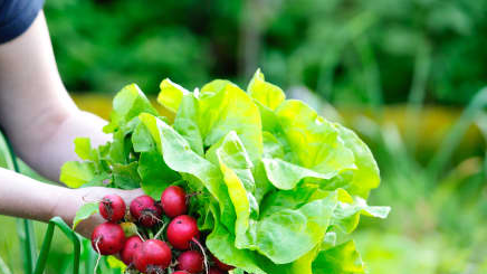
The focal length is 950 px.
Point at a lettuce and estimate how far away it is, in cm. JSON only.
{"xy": [249, 185], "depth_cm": 91.0}
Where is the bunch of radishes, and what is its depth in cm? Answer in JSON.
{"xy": [158, 253], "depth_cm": 88.2}
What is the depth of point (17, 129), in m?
1.23
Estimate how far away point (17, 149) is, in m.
1.25
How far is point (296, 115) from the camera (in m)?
0.99
